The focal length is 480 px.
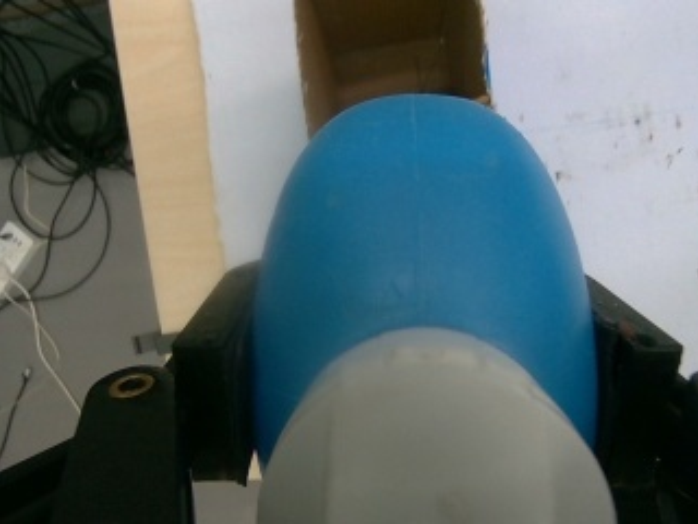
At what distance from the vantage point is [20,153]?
1189 millimetres

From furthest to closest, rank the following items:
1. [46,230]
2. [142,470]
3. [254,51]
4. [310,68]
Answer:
1. [46,230]
2. [254,51]
3. [310,68]
4. [142,470]

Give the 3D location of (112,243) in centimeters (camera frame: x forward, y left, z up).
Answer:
(119.1, 59.3, 4.6)

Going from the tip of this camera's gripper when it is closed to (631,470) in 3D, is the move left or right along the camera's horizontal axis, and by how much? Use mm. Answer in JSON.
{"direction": "right", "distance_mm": 34}

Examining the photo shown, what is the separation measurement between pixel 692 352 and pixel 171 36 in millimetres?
553

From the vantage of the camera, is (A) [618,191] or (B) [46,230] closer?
(A) [618,191]

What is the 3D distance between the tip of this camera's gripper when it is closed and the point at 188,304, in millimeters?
403

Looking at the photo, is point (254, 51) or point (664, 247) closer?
point (664, 247)

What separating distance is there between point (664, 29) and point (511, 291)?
0.43 m

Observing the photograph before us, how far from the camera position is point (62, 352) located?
123.7cm

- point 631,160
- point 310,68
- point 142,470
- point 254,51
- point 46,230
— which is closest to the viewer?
point 142,470

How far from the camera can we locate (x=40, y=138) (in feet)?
3.85

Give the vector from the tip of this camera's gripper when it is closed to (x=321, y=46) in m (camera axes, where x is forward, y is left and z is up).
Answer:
(0.232, 0.031, 0.165)

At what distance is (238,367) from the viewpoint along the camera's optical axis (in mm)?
76

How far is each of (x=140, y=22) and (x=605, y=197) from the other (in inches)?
18.00

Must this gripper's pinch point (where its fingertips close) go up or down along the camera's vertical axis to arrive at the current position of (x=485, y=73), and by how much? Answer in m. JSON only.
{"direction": "up", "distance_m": 0.107}

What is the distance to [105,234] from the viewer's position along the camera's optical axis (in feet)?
3.91

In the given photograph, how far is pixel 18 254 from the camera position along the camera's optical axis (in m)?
1.22

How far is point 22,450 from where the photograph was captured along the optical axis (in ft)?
4.21

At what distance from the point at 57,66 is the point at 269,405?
1363mm

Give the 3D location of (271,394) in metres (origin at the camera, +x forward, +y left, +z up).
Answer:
(0.075, 0.012, -0.021)

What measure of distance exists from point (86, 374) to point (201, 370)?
4.476ft

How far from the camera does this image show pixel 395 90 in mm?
408

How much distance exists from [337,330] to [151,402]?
0.03 m

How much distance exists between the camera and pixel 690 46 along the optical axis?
1.242 feet

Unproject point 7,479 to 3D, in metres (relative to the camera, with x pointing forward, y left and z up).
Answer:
(0.062, 0.045, -0.029)

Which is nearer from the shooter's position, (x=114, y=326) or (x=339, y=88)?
(x=339, y=88)
